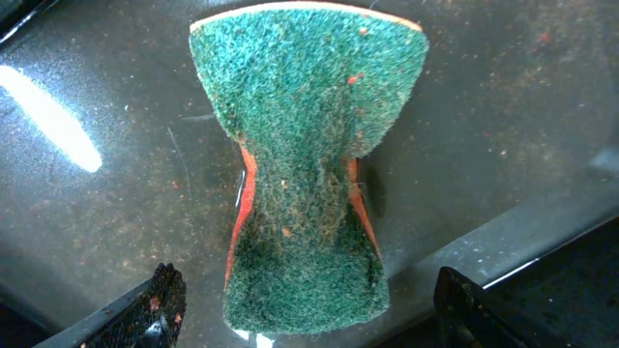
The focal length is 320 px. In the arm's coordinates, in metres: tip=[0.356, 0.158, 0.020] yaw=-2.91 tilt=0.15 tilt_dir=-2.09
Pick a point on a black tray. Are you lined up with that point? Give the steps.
Black tray: pixel (503, 126)
Going straight down, the gripper lands at: (306, 285)
Gap right in the image ≈ 0.075 m
Gap up in the image ≈ 0.042 m
Image right, in the arm's axes = (cos(yaw), sin(yaw)) = (cos(-2.91), sin(-2.91)) = (-0.973, -0.230)
Image up, in the arm's axes = (-sin(yaw), cos(yaw)) = (0.230, -0.973)
Move = gap right × image right + gap up × image up = 0.075 × (-0.973, -0.230) + 0.042 × (0.230, -0.973) = (-0.063, -0.058) m
Goal = tip + move = (0.356, 0.158) + (-0.063, -0.058) = (0.293, 0.100) m
Length of the move = √((-0.063)² + (-0.058)²) = 0.086 m
Lined up (within 0.02 m)? 0.086 ≥ 0.02, so no
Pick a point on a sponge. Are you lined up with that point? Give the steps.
Sponge: pixel (304, 145)
Going straight down, the gripper lands at: (306, 285)
Gap right in the image ≈ -0.001 m
Gap up in the image ≈ 0.044 m
Image right, in the arm's axes = (cos(yaw), sin(yaw)) = (cos(-2.91), sin(-2.91)) = (-0.973, -0.230)
Image up, in the arm's axes = (-sin(yaw), cos(yaw)) = (0.230, -0.973)
Move = gap right × image right + gap up × image up = -0.001 × (-0.973, -0.230) + 0.044 × (0.230, -0.973) = (0.011, -0.043) m
Goal = tip + move = (0.356, 0.158) + (0.011, -0.043) = (0.367, 0.115) m
Length of the move = √(0.011² + (-0.043)²) = 0.044 m
Lined up (within 0.02 m)? 0.044 ≥ 0.02, so no
